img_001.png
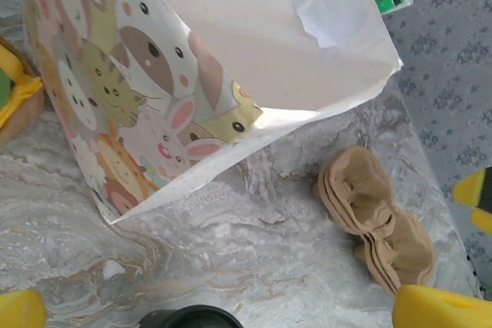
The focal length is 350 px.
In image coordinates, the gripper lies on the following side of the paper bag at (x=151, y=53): right.
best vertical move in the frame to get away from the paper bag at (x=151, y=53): down
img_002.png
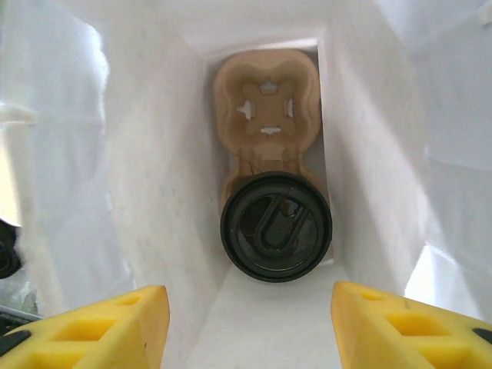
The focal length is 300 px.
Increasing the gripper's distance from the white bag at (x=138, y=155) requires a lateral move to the right.
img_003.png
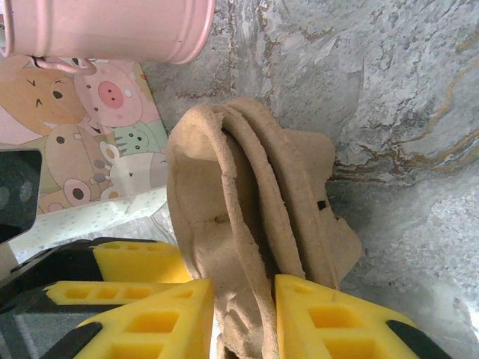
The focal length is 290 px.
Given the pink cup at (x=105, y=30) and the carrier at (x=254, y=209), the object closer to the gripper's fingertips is the carrier.
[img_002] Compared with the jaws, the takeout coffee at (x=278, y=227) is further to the right in the image.
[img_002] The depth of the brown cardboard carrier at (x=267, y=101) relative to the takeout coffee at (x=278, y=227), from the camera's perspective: farther.
